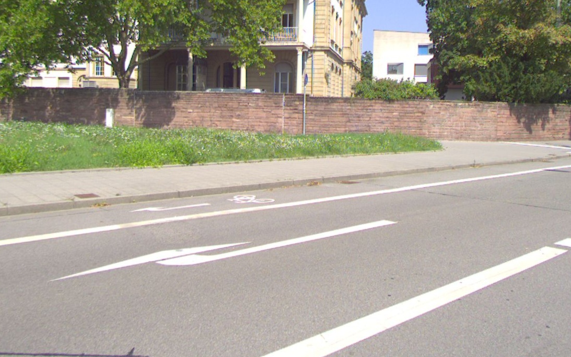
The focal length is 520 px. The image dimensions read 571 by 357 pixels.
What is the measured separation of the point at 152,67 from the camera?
43.9 metres

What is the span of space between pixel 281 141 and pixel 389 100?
13.1 m

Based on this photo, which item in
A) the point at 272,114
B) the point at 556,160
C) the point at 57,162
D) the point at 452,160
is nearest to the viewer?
the point at 57,162

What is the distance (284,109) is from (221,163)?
1602 centimetres

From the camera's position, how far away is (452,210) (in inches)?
342

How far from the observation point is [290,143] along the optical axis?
58.6ft

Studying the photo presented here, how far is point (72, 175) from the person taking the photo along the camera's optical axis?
10.5m

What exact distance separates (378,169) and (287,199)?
5.02 meters

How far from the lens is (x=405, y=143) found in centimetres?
2063

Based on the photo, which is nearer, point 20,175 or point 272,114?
point 20,175

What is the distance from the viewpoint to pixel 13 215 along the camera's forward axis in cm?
752

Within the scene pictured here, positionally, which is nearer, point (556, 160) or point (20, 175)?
point (20, 175)

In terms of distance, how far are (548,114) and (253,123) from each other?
1902 centimetres

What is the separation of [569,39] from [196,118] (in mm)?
22428

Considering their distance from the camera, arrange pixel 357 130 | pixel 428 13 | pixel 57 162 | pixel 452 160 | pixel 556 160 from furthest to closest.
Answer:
pixel 428 13 > pixel 357 130 > pixel 556 160 > pixel 452 160 > pixel 57 162

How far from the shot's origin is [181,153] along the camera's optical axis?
1330 centimetres

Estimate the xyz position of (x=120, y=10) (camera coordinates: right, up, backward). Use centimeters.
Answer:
(-875, 853, -2634)

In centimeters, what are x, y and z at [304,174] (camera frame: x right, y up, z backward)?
(44, 11, -1239)

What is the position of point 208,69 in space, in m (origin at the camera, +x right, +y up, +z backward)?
(-6.53, 8.86, -42.85)

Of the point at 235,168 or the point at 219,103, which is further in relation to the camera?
the point at 219,103

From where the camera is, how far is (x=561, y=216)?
27.5ft

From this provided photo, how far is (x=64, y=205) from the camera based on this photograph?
8274 mm

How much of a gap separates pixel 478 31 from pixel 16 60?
100ft
